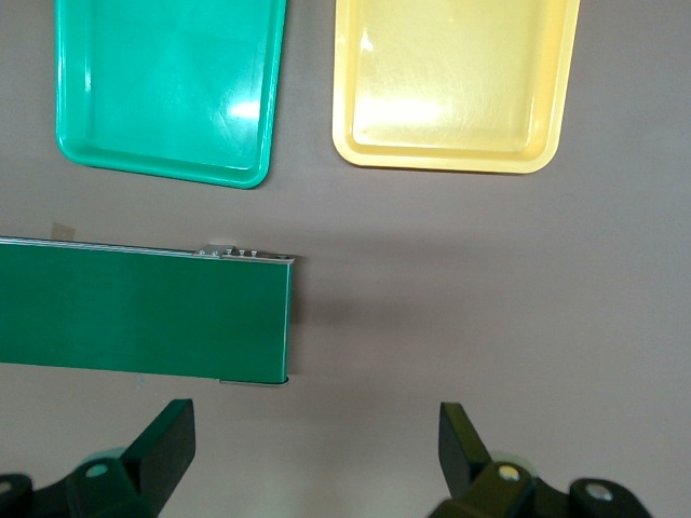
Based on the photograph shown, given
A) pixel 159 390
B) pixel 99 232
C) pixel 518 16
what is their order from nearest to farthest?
pixel 518 16, pixel 99 232, pixel 159 390

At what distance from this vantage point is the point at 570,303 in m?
0.555

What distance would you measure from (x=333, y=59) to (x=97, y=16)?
27.9 centimetres

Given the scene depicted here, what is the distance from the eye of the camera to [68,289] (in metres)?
0.479

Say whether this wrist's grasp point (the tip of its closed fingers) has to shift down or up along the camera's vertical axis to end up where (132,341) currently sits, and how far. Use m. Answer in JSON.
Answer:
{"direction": "down", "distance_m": 0.036}

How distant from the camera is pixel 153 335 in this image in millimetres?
491

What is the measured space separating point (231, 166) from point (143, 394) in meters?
0.345

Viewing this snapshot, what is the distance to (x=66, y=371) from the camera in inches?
22.80

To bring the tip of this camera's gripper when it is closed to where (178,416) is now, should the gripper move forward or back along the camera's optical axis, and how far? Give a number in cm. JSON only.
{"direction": "back", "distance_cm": 2.8}

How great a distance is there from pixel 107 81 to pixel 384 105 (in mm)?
335

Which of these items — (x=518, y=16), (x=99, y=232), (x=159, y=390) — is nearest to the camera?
(x=518, y=16)

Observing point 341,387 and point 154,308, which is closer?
point 154,308

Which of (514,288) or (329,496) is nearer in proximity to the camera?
(514,288)

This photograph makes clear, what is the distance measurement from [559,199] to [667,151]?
141mm

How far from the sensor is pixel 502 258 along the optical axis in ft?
1.779

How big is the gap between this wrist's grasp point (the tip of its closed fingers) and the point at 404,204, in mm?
395

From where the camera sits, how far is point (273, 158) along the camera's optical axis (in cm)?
51.6

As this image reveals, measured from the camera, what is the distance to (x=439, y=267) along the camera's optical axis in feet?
1.788

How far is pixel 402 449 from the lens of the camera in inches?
23.75

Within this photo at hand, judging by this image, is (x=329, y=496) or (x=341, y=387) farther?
(x=329, y=496)

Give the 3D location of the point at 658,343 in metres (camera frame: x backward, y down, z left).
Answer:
(-0.566, 0.114, -0.424)

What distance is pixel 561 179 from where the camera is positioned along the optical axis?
0.520 metres

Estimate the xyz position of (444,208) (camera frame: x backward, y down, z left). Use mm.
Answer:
(-529, -66, -121)

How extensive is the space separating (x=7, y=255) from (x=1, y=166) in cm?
13.0

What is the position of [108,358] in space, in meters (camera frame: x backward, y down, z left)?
(-0.496, 0.117, 0.287)

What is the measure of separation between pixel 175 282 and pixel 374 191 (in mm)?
260

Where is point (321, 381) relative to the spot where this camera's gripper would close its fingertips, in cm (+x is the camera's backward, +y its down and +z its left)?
(-41.7, 10.8, 2.7)
